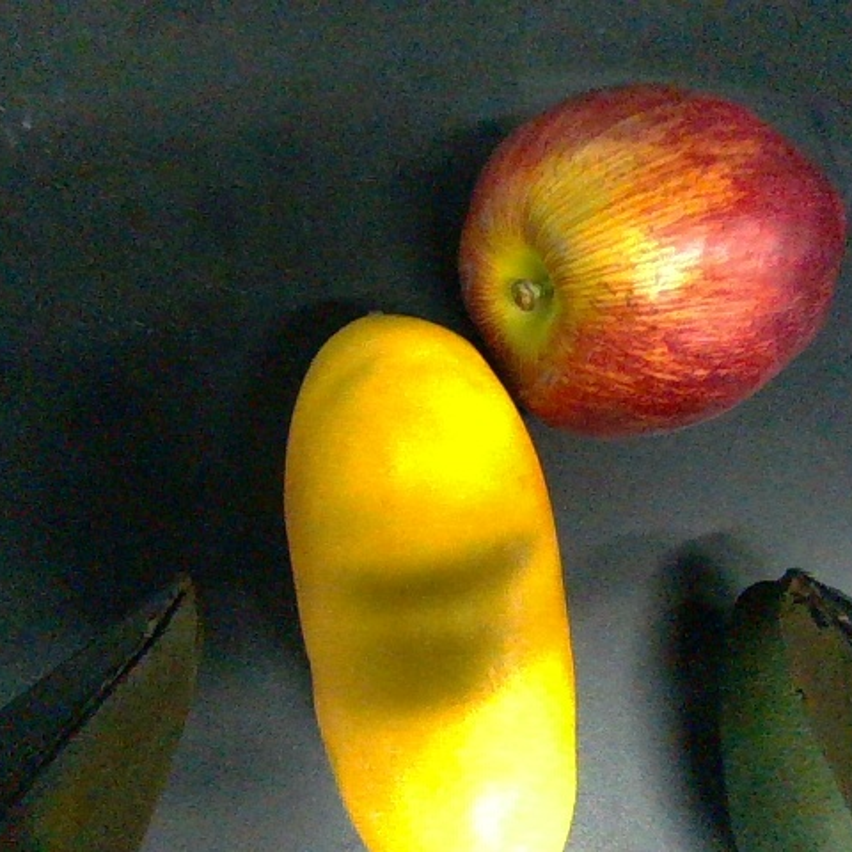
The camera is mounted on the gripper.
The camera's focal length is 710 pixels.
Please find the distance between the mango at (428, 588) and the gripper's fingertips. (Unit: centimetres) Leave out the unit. 2.0
